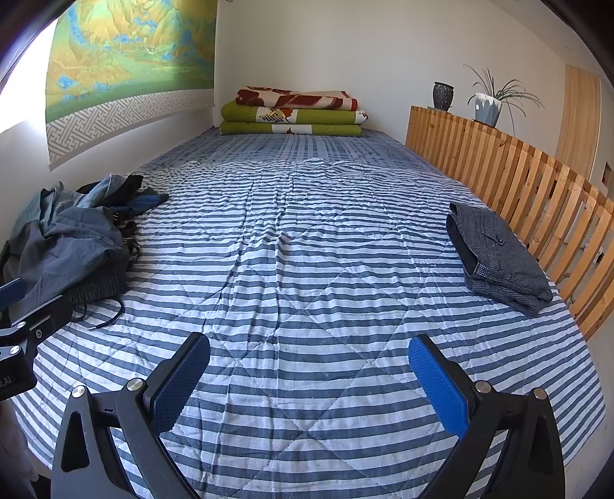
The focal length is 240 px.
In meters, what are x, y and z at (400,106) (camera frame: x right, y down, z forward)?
(0.701, -1.188, 1.384)

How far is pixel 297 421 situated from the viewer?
0.179 metres

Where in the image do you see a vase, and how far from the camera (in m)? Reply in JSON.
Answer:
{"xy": [443, 96], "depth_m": 0.862}

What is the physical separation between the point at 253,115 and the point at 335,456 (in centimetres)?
145.3

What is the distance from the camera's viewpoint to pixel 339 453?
15.4cm

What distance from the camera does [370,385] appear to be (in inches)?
8.12

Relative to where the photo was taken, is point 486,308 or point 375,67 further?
point 375,67

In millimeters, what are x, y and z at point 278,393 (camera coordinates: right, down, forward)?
(-27, 122, 200)

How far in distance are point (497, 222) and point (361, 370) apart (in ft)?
1.482

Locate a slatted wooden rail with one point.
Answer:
[510, 173]

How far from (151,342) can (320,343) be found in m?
0.204

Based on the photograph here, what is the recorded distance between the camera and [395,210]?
19.09 inches

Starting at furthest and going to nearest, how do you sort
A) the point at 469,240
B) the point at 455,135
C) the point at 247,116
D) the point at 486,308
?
the point at 247,116, the point at 455,135, the point at 469,240, the point at 486,308

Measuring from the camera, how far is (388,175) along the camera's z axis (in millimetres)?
671

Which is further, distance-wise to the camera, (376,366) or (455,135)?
(455,135)

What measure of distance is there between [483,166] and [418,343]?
0.828m

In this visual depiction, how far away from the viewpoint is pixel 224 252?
361mm

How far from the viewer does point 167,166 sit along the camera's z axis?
2.480 ft

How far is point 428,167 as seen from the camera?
0.864 m

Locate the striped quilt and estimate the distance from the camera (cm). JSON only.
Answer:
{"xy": [307, 250], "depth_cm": 36.8}
